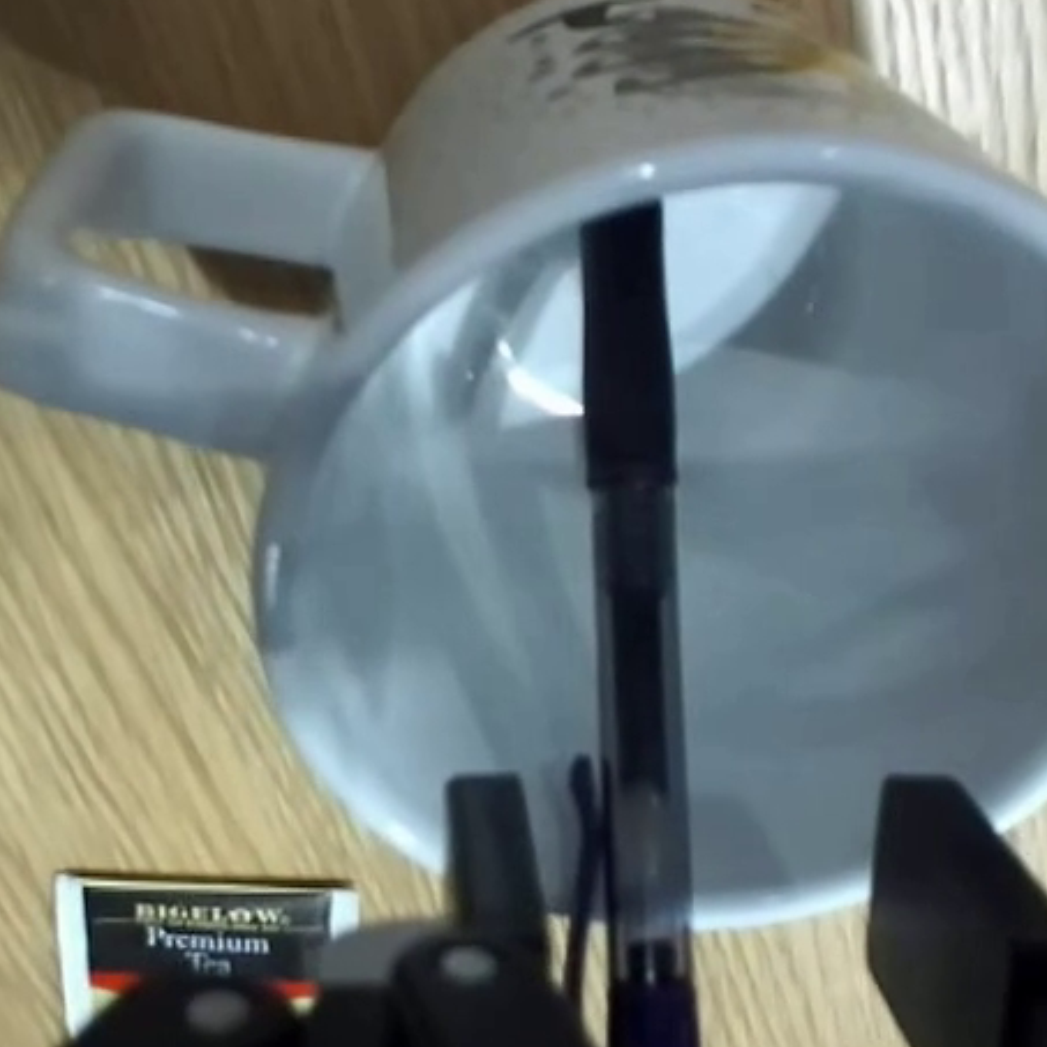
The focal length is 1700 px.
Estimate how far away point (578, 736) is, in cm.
20.0
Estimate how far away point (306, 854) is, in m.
0.304
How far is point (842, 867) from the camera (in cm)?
14.8
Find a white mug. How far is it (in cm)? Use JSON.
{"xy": [941, 417], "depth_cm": 19.1}
